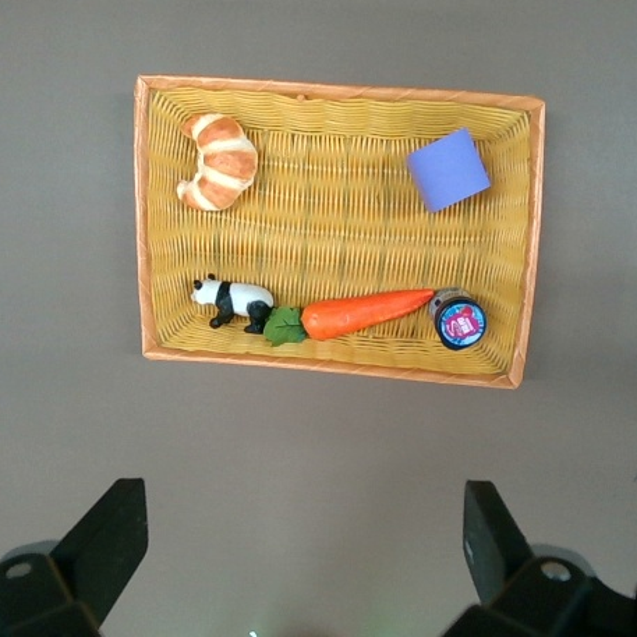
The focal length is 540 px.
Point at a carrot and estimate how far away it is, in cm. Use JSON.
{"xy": [326, 319], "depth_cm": 57.8}
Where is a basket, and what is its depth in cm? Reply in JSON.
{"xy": [332, 222], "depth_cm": 59.3}
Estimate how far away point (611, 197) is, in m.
0.574
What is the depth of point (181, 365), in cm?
63.2
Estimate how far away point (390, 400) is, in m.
0.624
